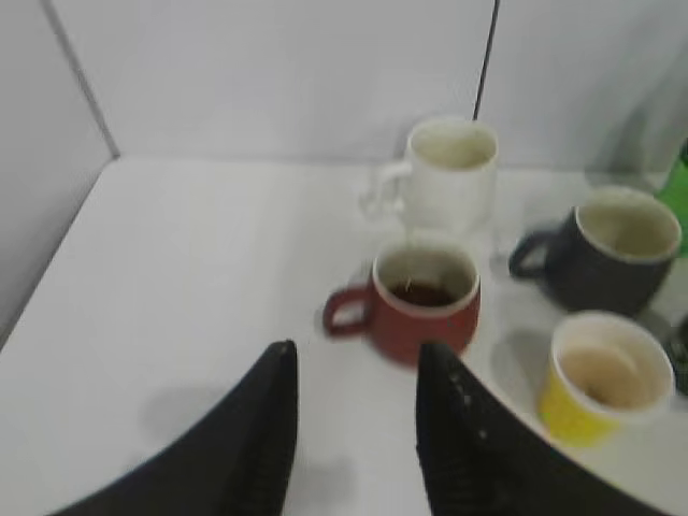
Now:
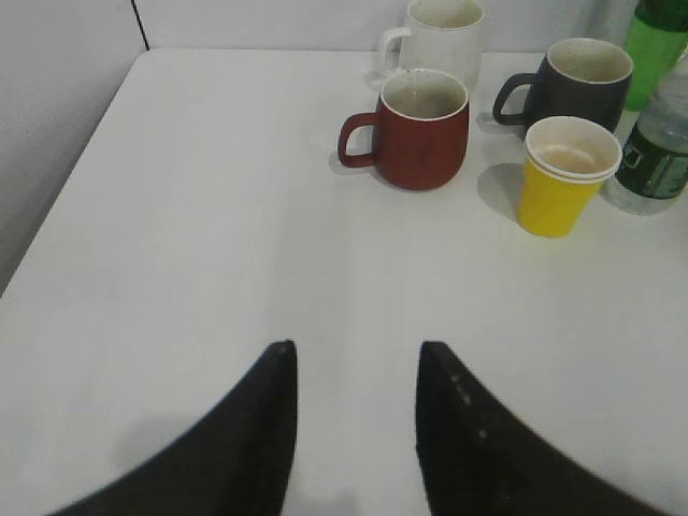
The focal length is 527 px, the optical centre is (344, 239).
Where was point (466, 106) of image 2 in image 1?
[475, 295]
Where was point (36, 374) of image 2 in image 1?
out of view
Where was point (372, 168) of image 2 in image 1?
[364, 336]
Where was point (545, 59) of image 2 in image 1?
[573, 217]
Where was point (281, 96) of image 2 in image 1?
[263, 224]
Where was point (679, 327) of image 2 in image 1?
out of view
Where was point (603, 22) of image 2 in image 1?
[638, 138]
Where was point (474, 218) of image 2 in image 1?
hidden
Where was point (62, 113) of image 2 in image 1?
[10, 249]
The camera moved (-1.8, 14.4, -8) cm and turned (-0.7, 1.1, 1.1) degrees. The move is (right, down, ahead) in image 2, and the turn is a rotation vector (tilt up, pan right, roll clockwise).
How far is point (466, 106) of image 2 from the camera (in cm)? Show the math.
Match in image 1: (475, 295)
Lens distortion: small
With the camera's turn undone = (475, 295) rotated by (0.7, -1.1, -1.1) degrees = (465, 286)
Shift in y = 286 - 106 = 180 px
Pixels from centre = 286 - 239 = 47 px
Depth = (focal length * move down - pixels from centre * move ahead) / shift = (527 * 14.4 - 47 * (-8)) / 180 = (7588.8 - (-376)) / 180 = 7964.8 / 180 = 44.2 cm
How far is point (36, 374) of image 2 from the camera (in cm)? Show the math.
Match in image 1: out of view, so can't triangulate
Estimated depth: about 37.4 cm
